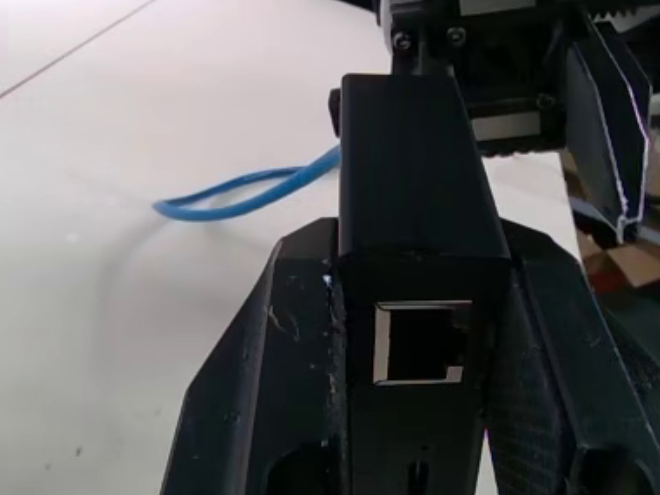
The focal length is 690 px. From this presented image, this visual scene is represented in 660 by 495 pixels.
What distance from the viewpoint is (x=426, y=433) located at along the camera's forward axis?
0.09 metres

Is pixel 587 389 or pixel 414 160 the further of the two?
pixel 414 160

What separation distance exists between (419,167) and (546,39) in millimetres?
89

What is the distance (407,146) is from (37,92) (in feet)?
1.23

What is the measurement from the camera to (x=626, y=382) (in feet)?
0.21

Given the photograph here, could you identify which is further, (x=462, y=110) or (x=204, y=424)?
(x=462, y=110)

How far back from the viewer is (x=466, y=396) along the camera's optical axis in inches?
3.27

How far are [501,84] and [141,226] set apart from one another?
0.23 metres

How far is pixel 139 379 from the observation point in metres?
0.27

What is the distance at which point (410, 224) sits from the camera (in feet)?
0.26

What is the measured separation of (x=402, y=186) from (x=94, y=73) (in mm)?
409

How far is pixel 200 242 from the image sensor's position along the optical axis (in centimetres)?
34.5

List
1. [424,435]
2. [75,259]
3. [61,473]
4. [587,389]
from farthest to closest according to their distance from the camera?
[75,259] → [61,473] → [424,435] → [587,389]

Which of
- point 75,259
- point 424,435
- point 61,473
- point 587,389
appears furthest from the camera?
point 75,259

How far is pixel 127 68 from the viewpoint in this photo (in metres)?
0.46

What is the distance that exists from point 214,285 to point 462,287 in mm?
259

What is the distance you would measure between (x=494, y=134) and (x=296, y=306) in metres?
0.11

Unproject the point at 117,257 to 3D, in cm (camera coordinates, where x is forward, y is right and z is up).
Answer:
(32.1, -9.9, -0.5)

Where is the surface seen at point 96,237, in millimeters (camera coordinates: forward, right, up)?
(326, -111, 5)

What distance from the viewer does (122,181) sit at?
363 millimetres

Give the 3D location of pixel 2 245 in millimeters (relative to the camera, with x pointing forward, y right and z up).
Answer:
(305, -145, 1)

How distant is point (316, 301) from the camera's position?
0.07m

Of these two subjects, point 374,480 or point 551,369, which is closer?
point 551,369
